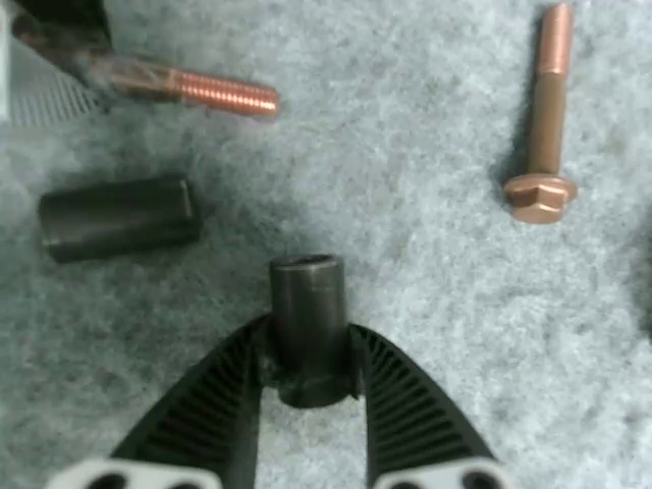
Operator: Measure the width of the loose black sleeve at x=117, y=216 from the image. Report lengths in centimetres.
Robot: 1.8 centimetres.
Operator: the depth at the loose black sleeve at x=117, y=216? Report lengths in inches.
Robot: 4.4 inches.
